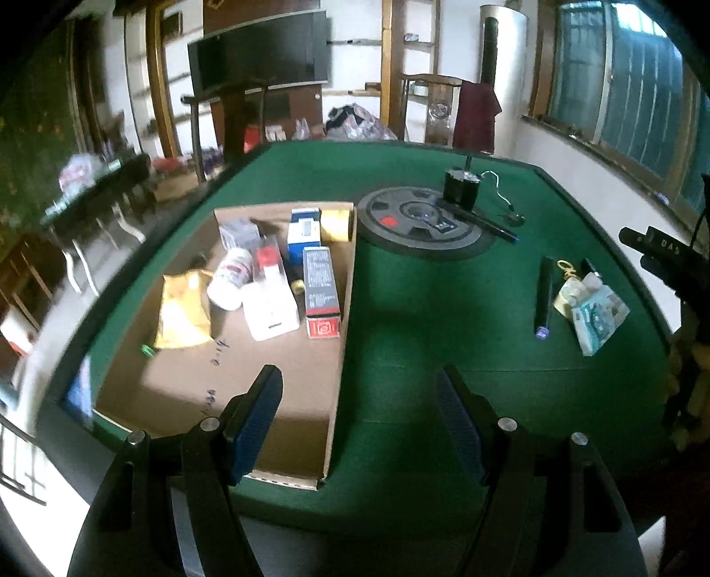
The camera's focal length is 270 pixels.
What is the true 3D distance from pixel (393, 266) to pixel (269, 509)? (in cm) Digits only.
25.4
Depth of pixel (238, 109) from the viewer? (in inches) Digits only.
29.3
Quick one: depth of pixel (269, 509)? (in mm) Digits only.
130
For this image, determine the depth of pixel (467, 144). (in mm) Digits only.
1045
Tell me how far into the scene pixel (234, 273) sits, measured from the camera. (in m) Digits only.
0.229
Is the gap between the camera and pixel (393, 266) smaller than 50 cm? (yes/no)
Yes.
